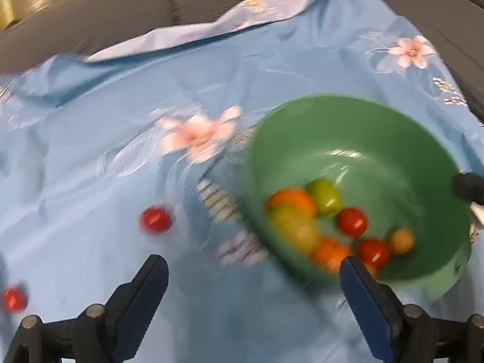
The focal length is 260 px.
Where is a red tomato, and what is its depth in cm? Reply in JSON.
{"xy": [352, 222], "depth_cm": 21.9}
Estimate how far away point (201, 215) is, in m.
0.231
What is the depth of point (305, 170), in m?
0.268
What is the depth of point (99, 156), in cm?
25.0
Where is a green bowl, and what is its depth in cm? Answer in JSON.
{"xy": [387, 167], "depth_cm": 26.8}
